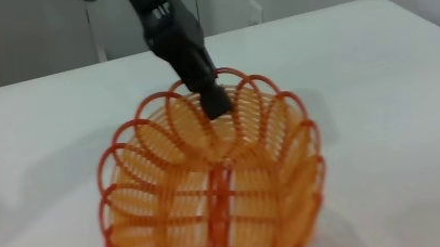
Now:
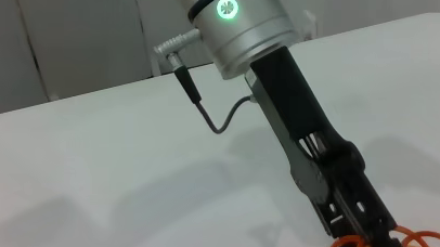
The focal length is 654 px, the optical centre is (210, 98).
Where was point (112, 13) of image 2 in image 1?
[56, 4]
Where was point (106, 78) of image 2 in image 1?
[52, 70]
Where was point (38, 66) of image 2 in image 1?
out of view
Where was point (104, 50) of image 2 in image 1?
[49, 42]
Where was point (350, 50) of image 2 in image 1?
[288, 34]
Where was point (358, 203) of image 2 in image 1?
moved
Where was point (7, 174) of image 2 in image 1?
out of view
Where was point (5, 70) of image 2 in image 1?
out of view
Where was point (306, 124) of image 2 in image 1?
moved
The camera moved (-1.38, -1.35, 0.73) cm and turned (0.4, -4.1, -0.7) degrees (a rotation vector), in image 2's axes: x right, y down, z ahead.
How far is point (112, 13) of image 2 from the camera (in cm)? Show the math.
Same point in image 1: (56, 4)
Lens distortion: small
Corrected for the turn = (56, 4) rotated by (-0.4, 4.1, 0.7) degrees = (106, 8)
Shift in x = 106 - 112 = -6 px, too small to triangulate
Depth by eye ≈ 197.6 cm
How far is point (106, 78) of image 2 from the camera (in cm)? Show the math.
Same point in image 1: (52, 70)
Lens distortion: small
Corrected for the turn = (52, 70) rotated by (-0.4, 4.1, 0.7) degrees = (101, 73)
Shift in x = 101 - 106 = -5 px, too small to triangulate
Depth by eye ≈ 209.1 cm
